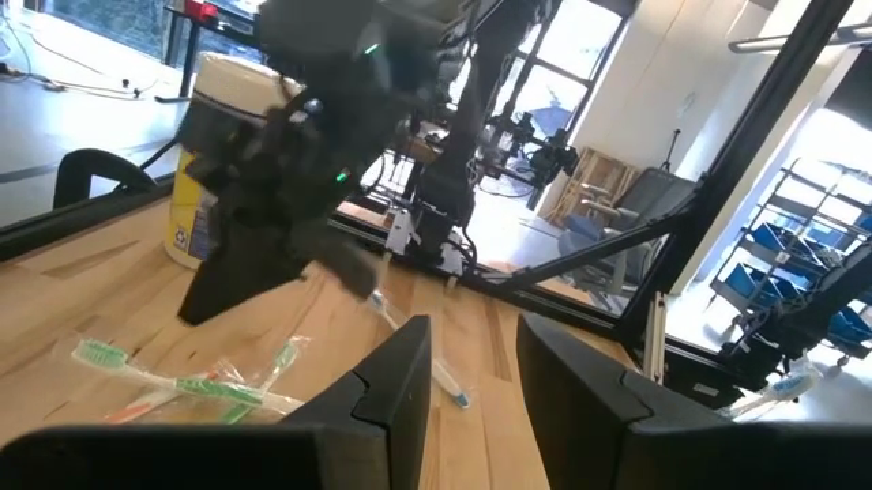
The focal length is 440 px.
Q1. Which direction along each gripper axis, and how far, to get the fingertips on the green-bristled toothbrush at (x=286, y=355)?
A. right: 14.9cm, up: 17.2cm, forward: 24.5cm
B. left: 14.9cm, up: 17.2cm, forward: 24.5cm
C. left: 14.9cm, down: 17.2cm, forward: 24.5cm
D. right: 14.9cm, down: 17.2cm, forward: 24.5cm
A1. C.

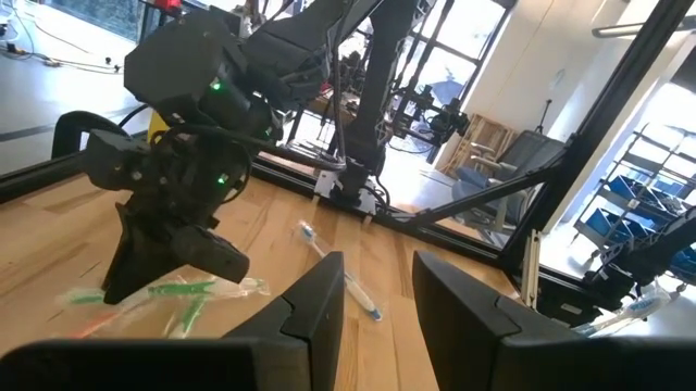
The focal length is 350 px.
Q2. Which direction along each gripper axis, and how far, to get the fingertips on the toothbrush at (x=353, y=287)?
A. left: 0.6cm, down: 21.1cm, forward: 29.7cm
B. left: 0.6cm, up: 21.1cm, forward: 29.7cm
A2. A.

